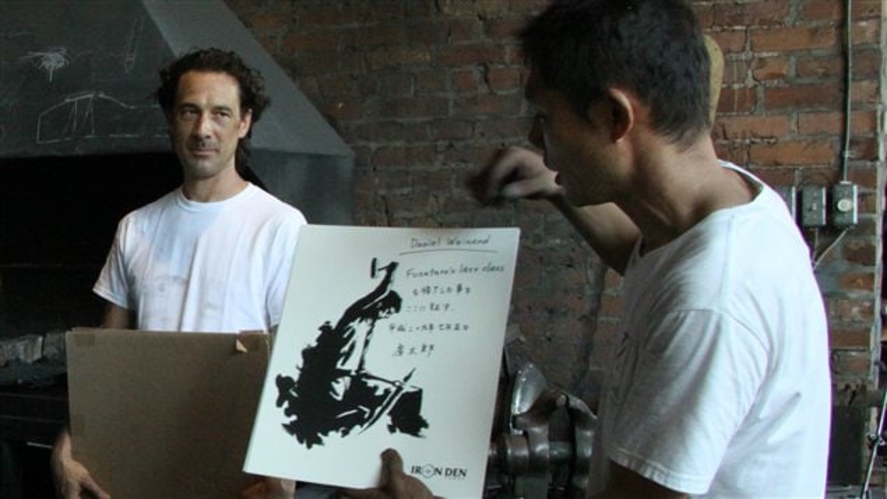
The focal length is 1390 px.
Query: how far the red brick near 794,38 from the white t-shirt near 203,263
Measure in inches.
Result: 66.8
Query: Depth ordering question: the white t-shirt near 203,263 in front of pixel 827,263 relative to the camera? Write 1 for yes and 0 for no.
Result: 1
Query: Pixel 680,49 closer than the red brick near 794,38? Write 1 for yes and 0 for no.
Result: 1
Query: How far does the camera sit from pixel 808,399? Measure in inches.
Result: 75.8
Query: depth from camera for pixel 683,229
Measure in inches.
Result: 77.3
